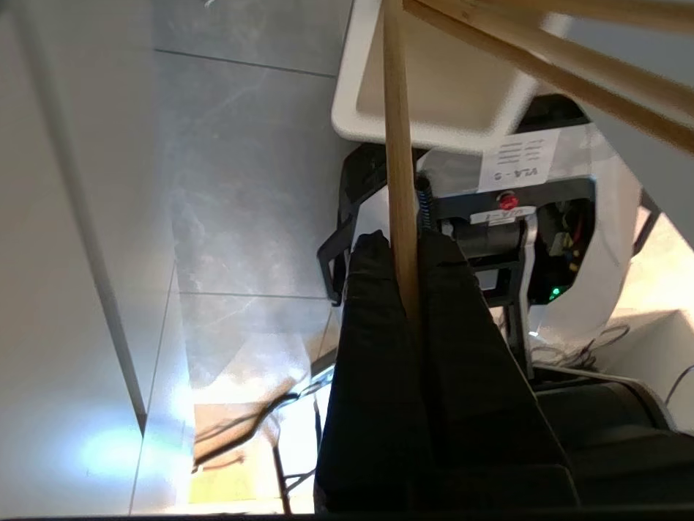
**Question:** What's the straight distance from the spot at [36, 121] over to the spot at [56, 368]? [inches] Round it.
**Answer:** 7 in

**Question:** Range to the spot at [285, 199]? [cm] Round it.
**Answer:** 92 cm

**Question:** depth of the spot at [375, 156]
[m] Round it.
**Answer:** 0.71 m

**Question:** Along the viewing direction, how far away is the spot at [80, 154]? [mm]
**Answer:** 389 mm

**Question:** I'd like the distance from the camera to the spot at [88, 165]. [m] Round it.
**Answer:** 0.41 m

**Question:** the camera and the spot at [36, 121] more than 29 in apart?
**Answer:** Nope

